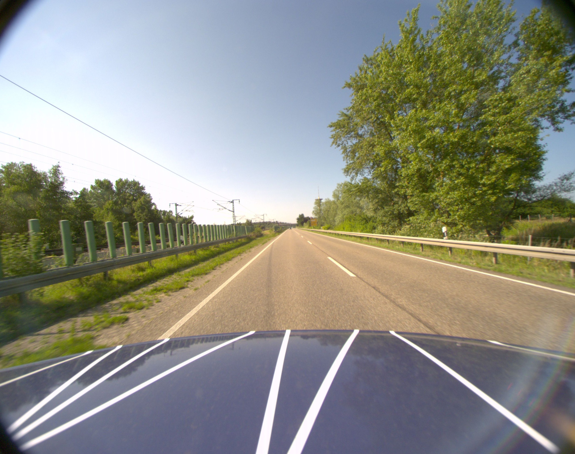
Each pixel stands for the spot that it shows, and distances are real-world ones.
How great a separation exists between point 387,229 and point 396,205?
2.92 m

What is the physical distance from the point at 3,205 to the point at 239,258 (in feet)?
128

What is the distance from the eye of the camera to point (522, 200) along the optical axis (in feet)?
80.4

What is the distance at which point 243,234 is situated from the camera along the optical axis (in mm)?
25085

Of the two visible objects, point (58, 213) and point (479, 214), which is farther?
point (58, 213)

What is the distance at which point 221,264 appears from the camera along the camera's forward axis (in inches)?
371

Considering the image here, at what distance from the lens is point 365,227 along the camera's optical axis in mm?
24396

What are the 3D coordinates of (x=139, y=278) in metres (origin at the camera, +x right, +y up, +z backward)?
(-5.27, -1.76, -7.15)

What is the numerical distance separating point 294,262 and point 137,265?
611cm

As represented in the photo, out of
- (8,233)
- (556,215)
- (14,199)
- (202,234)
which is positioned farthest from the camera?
(556,215)

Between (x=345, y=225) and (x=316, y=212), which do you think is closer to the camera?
(x=345, y=225)

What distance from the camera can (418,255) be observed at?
34.7 feet

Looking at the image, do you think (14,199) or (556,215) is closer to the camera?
(14,199)

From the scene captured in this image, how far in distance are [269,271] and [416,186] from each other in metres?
22.2

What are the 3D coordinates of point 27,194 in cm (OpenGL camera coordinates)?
(-3918, 521, -3030)

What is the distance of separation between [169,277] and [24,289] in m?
3.79

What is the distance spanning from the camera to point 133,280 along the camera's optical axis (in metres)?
7.01

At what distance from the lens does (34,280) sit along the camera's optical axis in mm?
4495

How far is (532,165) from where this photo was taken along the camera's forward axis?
13561mm

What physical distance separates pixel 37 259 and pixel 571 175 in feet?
136

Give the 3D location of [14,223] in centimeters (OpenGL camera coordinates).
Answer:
(-3905, 81, -2877)

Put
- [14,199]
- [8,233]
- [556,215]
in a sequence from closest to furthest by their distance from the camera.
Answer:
[8,233] < [14,199] < [556,215]

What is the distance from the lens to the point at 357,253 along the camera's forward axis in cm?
1207
